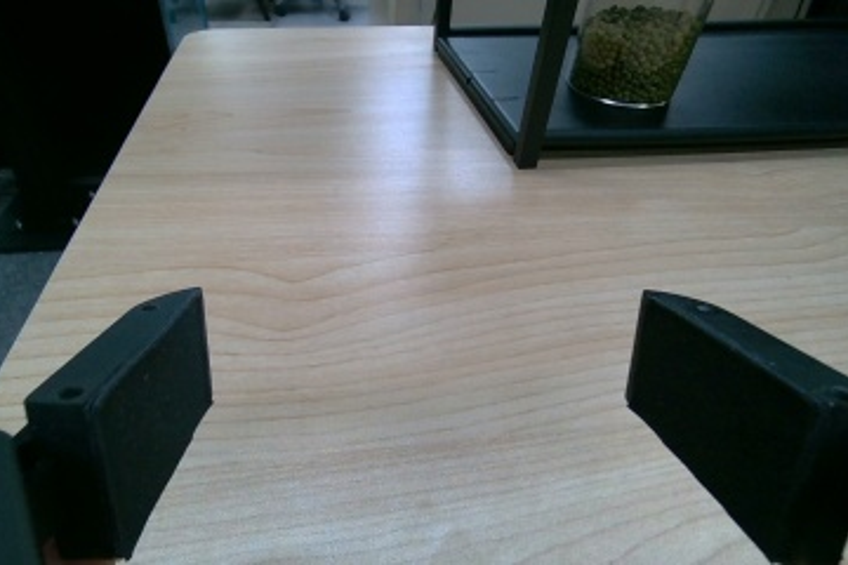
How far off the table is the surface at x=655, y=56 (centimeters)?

3.8 centimetres

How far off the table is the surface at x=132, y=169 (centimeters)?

0.0 centimetres

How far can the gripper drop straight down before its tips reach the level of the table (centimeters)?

4.6 centimetres

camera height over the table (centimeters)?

12.6 centimetres

